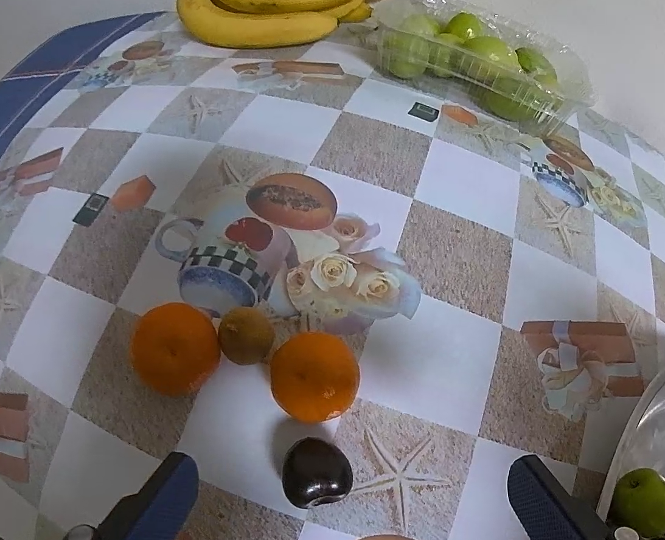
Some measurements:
Distance of point [412, 117] from the lens in centimeters? Roughly is fine. Reply in plain English.
=> Roughly 26 cm from the viewpoint.
Distance of point [42, 364] from the lens in centimeters? Roughly is fine. Reply in plain English.
=> Roughly 16 cm from the viewpoint.
Distance of point [106, 269] from the lens in centimeters? Roughly is fine. Reply in plain English.
=> Roughly 19 cm from the viewpoint.
Distance of point [226, 464] from the lens in centimeters? Roughly is fine. Reply in plain English.
=> Roughly 14 cm from the viewpoint.
